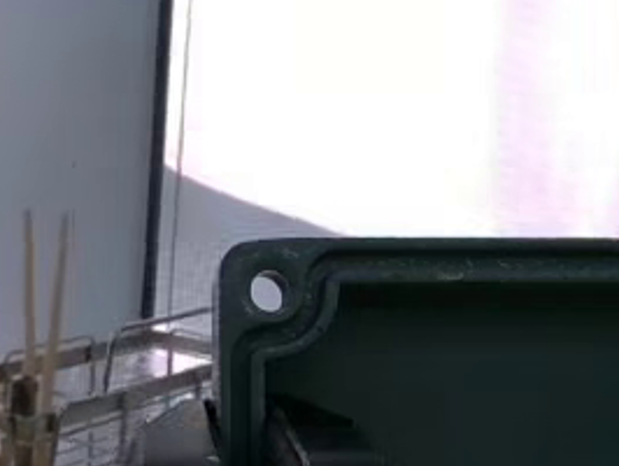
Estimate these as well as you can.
The depth at the spot at (427, 413) is 106 millimetres.
Taking the spot at (375, 378) as the reference, the spot at (89, 427) is farther away by 348 millimetres.
From where the picture was taken, the spot at (424, 422) is about 106 millimetres away.
The camera is separated from the spot at (459, 464) by 106 millimetres.
Comparing the spot at (161, 425) and the spot at (371, 406), the more distant object is the spot at (371, 406).
The vector from the spot at (89, 427) to the spot at (459, 464) has a length of 377 millimetres.
